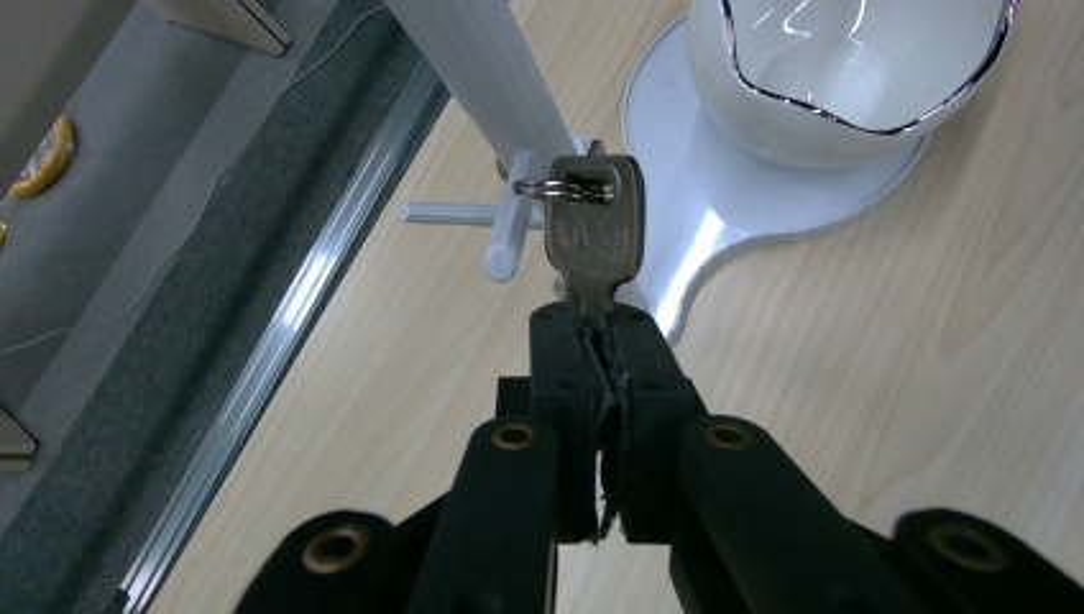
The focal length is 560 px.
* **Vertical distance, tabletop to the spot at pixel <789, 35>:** 4 cm.
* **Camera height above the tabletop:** 32 cm.
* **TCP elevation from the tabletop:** 21 cm.
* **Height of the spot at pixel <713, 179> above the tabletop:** 2 cm.
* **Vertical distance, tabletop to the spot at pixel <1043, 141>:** 0 cm.
